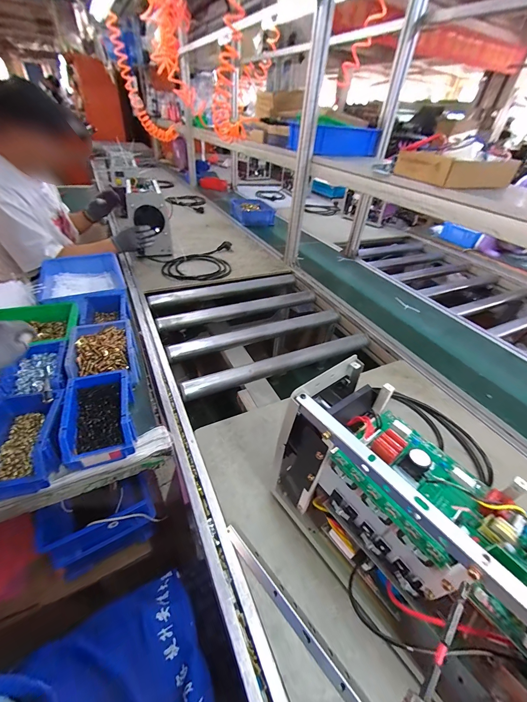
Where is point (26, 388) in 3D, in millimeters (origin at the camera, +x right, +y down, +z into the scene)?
(-463, 74, 561)

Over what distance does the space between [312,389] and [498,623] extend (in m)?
0.26

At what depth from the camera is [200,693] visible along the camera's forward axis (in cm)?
37.5

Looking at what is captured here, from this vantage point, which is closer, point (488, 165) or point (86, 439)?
point (86, 439)

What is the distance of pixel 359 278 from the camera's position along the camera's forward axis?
1229 millimetres

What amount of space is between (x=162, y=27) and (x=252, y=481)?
97.12 inches

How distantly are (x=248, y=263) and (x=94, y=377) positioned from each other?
91.4 cm

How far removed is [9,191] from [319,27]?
1239 mm

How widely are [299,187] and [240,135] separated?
1.910 feet

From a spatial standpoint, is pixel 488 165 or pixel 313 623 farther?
pixel 488 165

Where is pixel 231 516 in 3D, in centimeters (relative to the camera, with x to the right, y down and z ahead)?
(-5.1, 26.3, 45.4)

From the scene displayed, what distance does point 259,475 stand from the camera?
1.696 ft

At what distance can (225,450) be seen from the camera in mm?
548

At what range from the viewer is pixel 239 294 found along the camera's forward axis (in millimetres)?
1178

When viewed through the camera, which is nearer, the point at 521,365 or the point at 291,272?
the point at 521,365

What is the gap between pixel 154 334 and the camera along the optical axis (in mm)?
833

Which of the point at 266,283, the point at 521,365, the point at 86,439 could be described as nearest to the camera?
the point at 86,439

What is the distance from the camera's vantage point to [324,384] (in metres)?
0.39

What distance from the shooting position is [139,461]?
1.626 ft

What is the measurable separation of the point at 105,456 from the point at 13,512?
15.0 centimetres

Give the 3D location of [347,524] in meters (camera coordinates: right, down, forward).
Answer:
(0.106, 0.219, 0.362)

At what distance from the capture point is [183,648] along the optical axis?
0.42m

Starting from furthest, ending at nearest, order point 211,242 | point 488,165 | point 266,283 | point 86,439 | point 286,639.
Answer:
point 211,242
point 266,283
point 488,165
point 86,439
point 286,639
